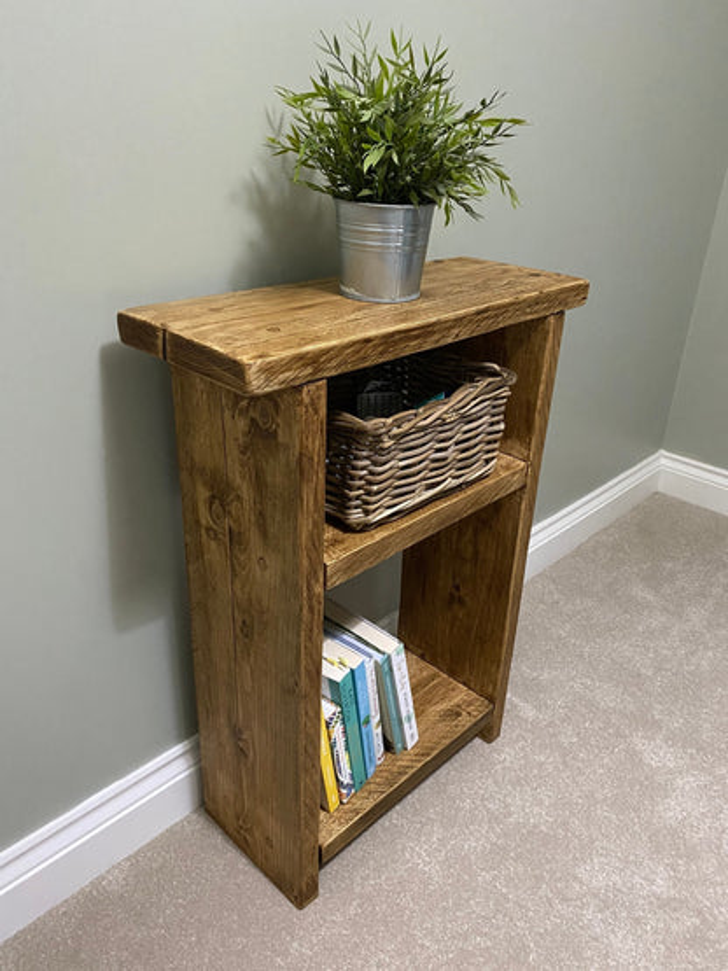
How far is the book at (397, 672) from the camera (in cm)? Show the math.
Endpoints: (331, 601), (417, 743)
Actual size ≈ 26.9 cm
Size in pixels = sqrt((417 - 331)^2 + (743 - 601)^2) = 166 px
Focal length ≈ 780 px
Distance = focal length * actual size / size in pixels = 780 * 26.9 / 166 = 126.4 cm
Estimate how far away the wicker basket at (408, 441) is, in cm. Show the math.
Endpoints: (326, 437), (502, 437)
Actual size ≈ 24.2 cm
Size in pixels = 502 - 326 = 176 px
Distance = focal length * actual size / size in pixels = 780 * 24.2 / 176 = 107.2 cm
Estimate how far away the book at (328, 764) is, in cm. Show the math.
Endpoints: (321, 703), (333, 812)
Actual size ≈ 16.8 cm
Size in pixels = sqrt((333 - 321)^2 + (812 - 703)^2) = 110 px
Distance = focal length * actual size / size in pixels = 780 * 16.8 / 110 = 119.1 cm
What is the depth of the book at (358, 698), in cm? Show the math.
Endpoints: (324, 636), (374, 772)
Actual size ≈ 22.1 cm
Size in pixels = sqrt((374 - 324)^2 + (772 - 636)^2) = 145 px
Distance = focal length * actual size / size in pixels = 780 * 22.1 / 145 = 118.9 cm
